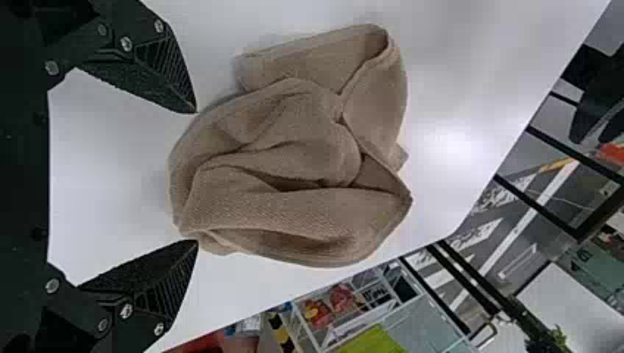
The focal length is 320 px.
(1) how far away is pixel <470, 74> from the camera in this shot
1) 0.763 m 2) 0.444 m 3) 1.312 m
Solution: 2
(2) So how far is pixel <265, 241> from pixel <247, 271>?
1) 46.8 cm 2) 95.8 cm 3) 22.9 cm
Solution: 3
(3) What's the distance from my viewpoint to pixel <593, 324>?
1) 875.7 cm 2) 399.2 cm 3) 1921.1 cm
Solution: 1
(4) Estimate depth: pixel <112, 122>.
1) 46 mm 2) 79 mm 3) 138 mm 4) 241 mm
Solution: 4
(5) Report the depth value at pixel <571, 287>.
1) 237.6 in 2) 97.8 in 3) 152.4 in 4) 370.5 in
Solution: 4
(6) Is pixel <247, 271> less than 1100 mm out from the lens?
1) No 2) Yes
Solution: 2
